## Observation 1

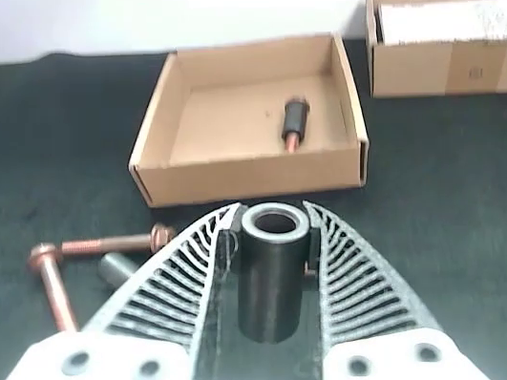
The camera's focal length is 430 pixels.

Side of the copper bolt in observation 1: left.
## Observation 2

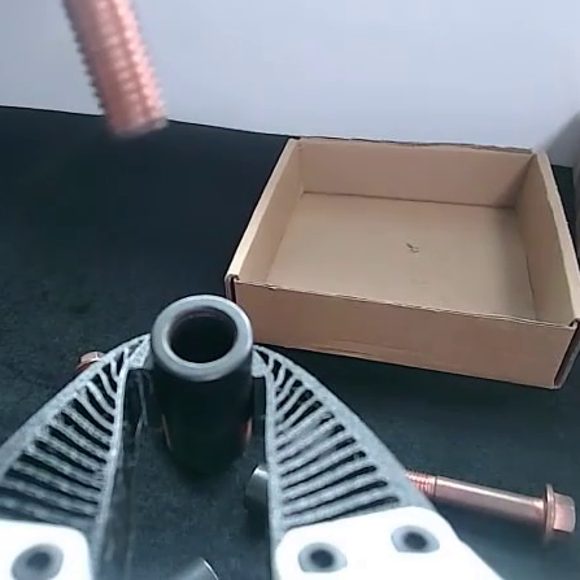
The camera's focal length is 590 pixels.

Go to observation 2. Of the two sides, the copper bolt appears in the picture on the right.
